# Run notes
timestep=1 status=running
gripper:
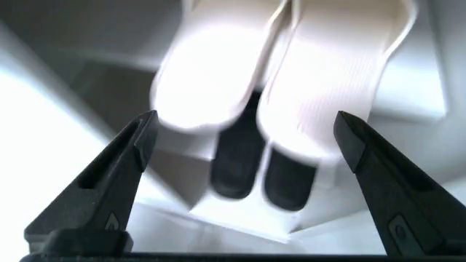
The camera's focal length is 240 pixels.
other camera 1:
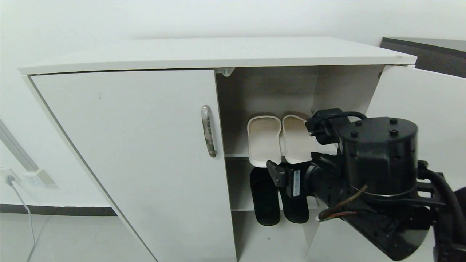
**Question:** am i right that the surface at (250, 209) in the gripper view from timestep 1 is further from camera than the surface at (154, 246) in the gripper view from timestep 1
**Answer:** No.

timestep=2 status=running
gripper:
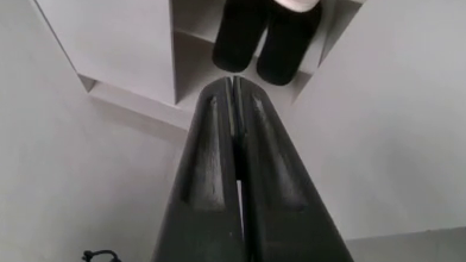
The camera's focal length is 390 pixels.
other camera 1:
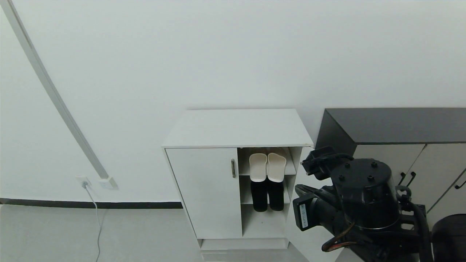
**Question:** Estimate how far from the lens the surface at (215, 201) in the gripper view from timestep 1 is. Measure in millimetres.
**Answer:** 602 mm.

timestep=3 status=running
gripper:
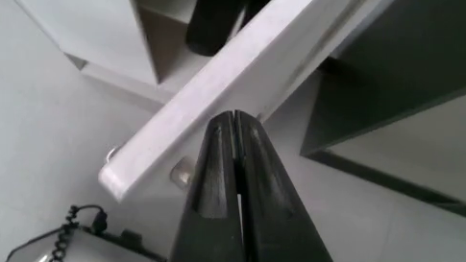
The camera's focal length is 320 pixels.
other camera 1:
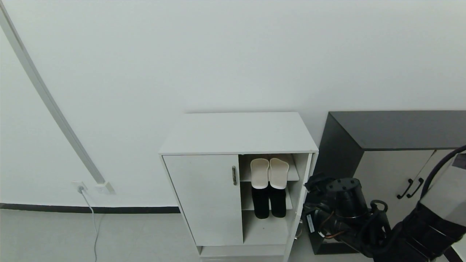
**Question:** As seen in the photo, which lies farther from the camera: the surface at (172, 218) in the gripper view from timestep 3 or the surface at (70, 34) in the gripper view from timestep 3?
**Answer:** The surface at (172, 218) in the gripper view from timestep 3.

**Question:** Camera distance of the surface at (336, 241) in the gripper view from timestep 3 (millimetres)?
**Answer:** 972 mm.

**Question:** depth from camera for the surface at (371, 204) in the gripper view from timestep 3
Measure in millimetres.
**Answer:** 991 mm.

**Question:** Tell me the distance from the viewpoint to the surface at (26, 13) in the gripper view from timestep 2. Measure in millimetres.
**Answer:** 1135 mm.

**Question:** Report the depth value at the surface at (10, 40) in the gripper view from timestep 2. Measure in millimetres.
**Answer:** 1133 mm.

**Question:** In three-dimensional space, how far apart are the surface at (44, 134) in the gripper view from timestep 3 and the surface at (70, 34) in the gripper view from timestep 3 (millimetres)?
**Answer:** 364 mm.

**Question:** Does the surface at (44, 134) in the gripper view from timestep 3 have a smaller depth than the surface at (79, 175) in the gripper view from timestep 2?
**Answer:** Yes.

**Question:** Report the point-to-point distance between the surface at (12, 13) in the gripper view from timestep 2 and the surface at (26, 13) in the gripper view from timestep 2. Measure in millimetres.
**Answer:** 48 mm.

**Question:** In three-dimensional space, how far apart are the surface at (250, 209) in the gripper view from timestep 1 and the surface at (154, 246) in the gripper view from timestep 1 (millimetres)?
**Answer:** 322 mm.

